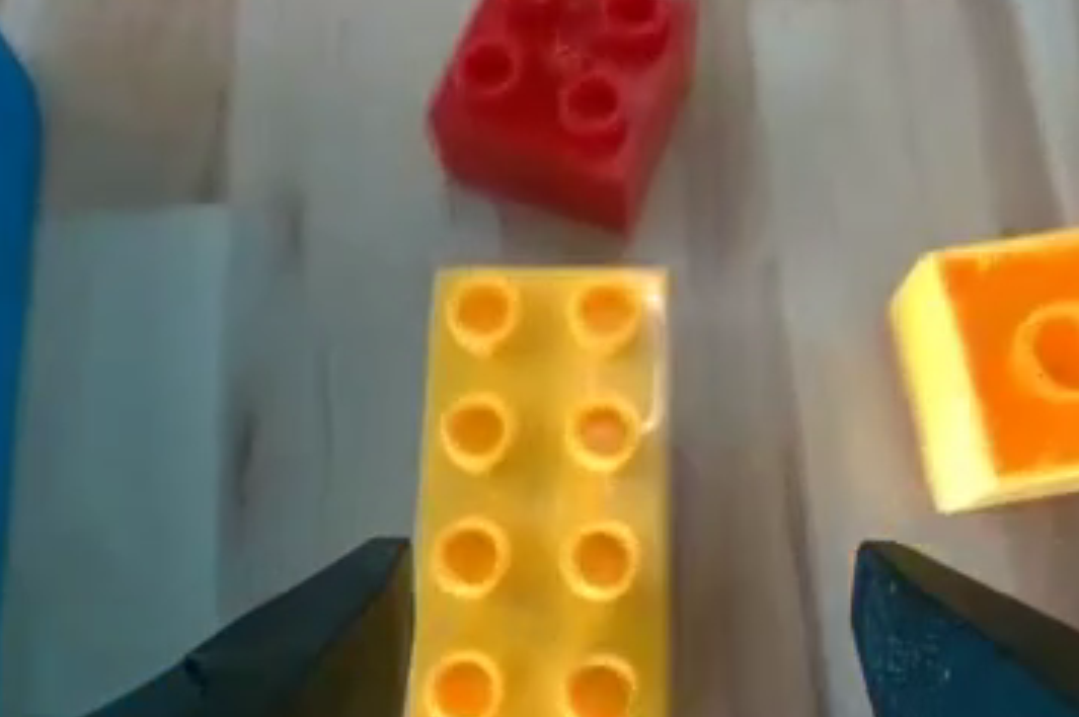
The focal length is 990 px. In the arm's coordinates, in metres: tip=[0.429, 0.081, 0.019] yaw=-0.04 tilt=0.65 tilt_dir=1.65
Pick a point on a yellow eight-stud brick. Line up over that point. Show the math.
Yellow eight-stud brick: pixel (542, 521)
Spot straight below the gripper: (655, 602)
Offset right in the picture ≈ -0.014 m
Offset up in the picture ≈ 0.009 m
Picture right, in the arm's axes = (cos(yaw), sin(yaw)) = (cos(-0.04), sin(-0.04)) = (0.999, -0.040)
Picture up, in the arm's axes = (-sin(yaw), cos(yaw)) = (0.040, 0.999)
Move = offset right · picture right + offset up · picture up = -0.014 · (0.999, -0.040) + 0.009 · (0.040, 0.999) = (-0.014, 0.010) m
New position = tip + move = (0.429, 0.081) + (-0.014, 0.010) = (0.415, 0.091) m
Length of the move = √((-0.014)² + 0.010²) = 0.017 m
Lined up to begin with (within 0.02 m)? 0.017 < 0.02, so yes
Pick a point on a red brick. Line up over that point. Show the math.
Red brick: pixel (563, 71)
Spot straight below the gripper: (655, 602)
Offset right in the picture ≈ -0.011 m
Offset up in the picture ≈ 0.075 m
Picture right, in the arm's axes = (cos(yaw), sin(yaw)) = (cos(-0.04), sin(-0.04)) = (0.999, -0.040)
Picture up, in the arm's axes = (-sin(yaw), cos(yaw)) = (0.040, 0.999)
Move = offset right · picture right + offset up · picture up = -0.011 · (0.999, -0.040) + 0.075 · (0.040, 0.999) = (-0.008, 0.075) m
New position = tip + move = (0.429, 0.081) + (-0.008, 0.075) = (0.421, 0.156) m
Length of the move = √((-0.008)² + 0.075²) = 0.075 m
Lined up to begin with (within 0.02 m)? 0.075 ≥ 0.02, so no
